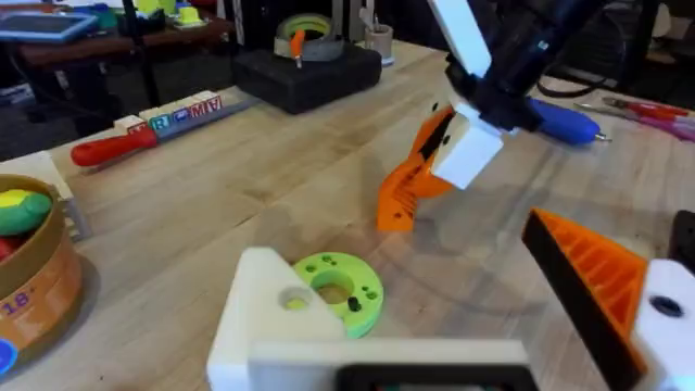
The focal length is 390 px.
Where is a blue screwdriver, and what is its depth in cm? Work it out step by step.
Location: (568, 125)
Edges: (563, 141), (573, 110)
Size in the image = √((573 − 563)² + (141 − 110)²) = 33 px
Real size ≈ 4.8 cm
Distance = focal length × real size ÷ size in the image = 390 × 4.8 ÷ 33 = 56.7 cm
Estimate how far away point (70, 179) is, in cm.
48.8
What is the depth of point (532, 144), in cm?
60.4
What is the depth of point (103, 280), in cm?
36.4
